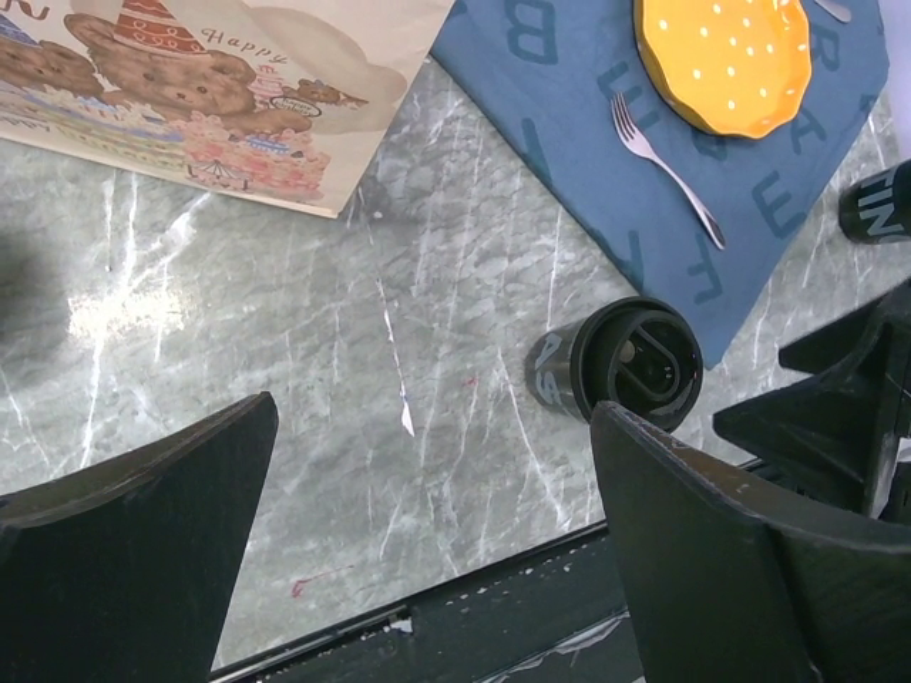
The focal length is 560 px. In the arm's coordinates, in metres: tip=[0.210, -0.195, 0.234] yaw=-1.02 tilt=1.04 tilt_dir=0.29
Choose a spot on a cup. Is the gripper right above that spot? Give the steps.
Cup: pixel (634, 355)
Going straight down, the gripper lands at: (306, 404)
Gap right in the picture ~ 0.173 m
Gap up in the picture ~ 0.031 m
Picture right, in the arm's axes = (cos(yaw), sin(yaw)) = (cos(-1.02), sin(-1.02)) = (0.523, -0.852)
Picture up, in the arm's axes = (-sin(yaw), cos(yaw)) = (0.852, 0.523)
Move = gap right * picture right + gap up * picture up = 0.173 * (0.523, -0.852) + 0.031 * (0.852, 0.523) = (0.117, -0.131) m
New position = tip + move = (0.210, -0.195) + (0.117, -0.131) = (0.327, -0.326) m
Length of the move = sqrt(0.117**2 + (-0.131)**2) = 0.176 m
Lined up (within 0.02 m)? 0.176 >= 0.02, so no
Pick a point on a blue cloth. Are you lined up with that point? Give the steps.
Blue cloth: pixel (543, 64)
Going straight down, the gripper lands at: (306, 404)
Gap right in the picture ~ 0.165 m
Gap up in the picture ~ 0.260 m
Picture right, in the arm's axes = (cos(yaw), sin(yaw)) = (cos(-1.02), sin(-1.02)) = (0.523, -0.852)
Picture up, in the arm's axes = (-sin(yaw), cos(yaw)) = (0.852, 0.523)
Move = gap right * picture right + gap up * picture up = 0.165 * (0.523, -0.852) + 0.260 * (0.852, 0.523) = (0.308, -0.005) m
New position = tip + move = (0.210, -0.195) + (0.308, -0.005) = (0.518, -0.200) m
Length of the move = sqrt(0.308**2 + (-0.005)**2) = 0.308 m
Lined up (within 0.02 m)? 0.308 >= 0.02, so no
